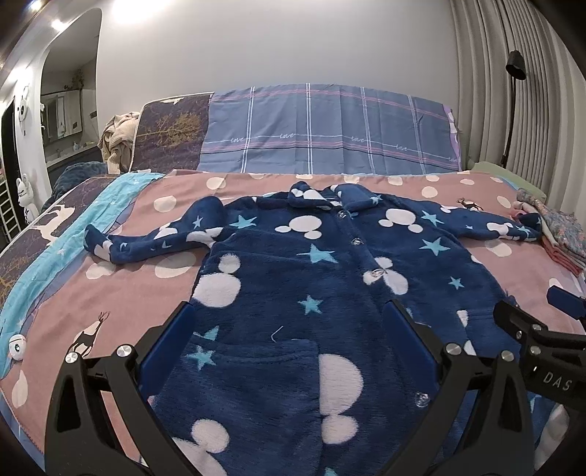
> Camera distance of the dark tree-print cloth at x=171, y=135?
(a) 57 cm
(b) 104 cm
(b)
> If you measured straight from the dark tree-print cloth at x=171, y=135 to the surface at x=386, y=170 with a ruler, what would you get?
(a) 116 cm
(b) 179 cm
(a)
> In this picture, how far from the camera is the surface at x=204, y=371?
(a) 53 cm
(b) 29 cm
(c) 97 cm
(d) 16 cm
(d)
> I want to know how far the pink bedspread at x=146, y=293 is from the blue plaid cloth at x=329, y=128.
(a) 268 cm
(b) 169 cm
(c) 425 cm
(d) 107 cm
(d)
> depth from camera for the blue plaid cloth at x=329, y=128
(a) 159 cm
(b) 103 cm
(b)
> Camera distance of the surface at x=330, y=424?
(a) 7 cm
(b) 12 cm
(b)
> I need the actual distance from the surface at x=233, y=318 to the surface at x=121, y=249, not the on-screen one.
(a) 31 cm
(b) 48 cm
(a)
